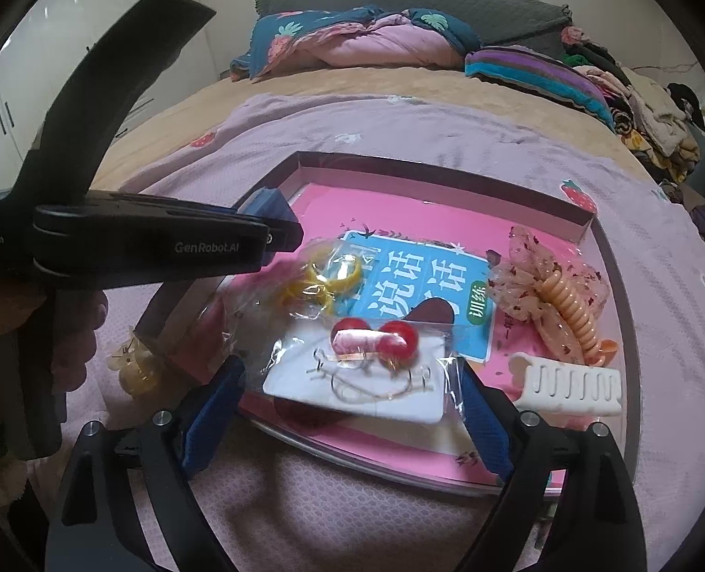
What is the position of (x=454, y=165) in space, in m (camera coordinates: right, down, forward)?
(0.116, -0.135, 0.281)

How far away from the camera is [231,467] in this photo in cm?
11.9

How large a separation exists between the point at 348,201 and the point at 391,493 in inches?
9.09

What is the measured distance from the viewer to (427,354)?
110 mm

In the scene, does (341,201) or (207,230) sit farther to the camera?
(341,201)

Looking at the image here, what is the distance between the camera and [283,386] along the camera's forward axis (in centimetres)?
11.0

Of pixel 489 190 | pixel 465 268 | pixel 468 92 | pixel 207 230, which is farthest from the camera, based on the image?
pixel 468 92

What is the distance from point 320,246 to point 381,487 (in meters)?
0.162

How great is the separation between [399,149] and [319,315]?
246 mm

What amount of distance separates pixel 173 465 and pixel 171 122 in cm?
105.6

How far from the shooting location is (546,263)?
0.146 metres

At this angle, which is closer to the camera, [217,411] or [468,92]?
[217,411]

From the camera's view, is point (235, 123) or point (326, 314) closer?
point (326, 314)

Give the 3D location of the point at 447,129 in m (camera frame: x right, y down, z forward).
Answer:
(0.139, -0.227, 0.347)

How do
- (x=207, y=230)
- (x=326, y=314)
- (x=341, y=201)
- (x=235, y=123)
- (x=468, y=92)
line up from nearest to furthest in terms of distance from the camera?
(x=207, y=230), (x=326, y=314), (x=341, y=201), (x=235, y=123), (x=468, y=92)

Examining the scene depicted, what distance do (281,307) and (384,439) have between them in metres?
0.096

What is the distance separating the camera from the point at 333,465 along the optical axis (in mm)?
121

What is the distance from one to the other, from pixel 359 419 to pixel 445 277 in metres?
0.110

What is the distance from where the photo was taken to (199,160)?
1.067ft

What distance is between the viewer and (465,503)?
0.100 m

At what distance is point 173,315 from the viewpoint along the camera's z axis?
6.43 inches

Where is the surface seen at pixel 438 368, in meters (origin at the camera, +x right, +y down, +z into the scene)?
(0.035, 0.033, 0.107)

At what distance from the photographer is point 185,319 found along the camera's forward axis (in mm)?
174
